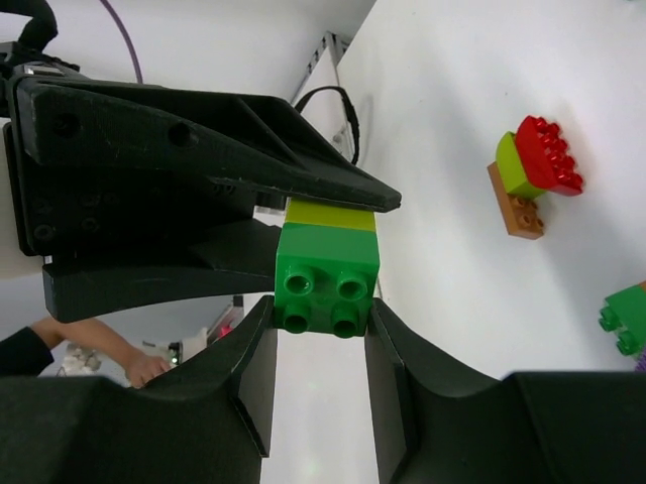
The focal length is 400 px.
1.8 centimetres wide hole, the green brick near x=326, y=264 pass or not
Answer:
No.
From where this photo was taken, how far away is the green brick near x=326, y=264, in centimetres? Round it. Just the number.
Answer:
12
